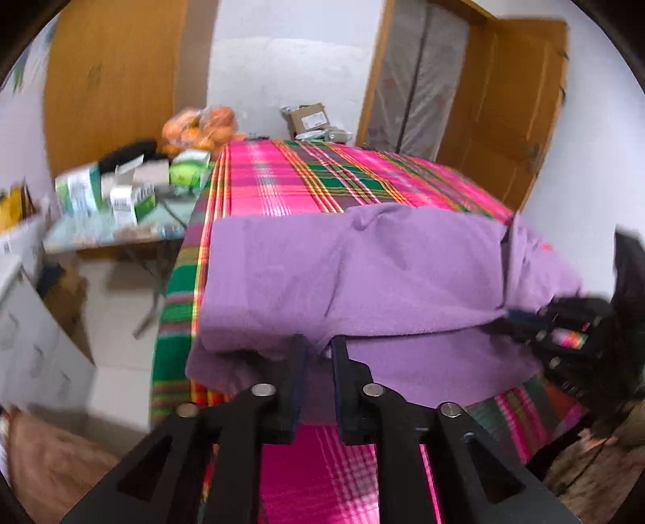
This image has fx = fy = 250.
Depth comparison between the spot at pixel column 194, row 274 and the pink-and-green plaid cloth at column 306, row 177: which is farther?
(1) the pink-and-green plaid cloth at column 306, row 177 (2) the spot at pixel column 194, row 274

1

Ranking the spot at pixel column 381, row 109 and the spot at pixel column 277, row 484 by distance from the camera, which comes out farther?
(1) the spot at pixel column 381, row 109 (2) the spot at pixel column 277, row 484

1

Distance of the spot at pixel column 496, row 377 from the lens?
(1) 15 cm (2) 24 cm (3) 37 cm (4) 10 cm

1

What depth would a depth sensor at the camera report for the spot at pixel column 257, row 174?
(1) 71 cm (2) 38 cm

2

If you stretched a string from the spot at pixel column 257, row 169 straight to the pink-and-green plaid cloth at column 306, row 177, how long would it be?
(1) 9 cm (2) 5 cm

1

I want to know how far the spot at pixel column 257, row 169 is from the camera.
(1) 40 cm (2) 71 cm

1

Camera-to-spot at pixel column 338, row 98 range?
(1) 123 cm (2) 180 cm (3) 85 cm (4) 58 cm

1

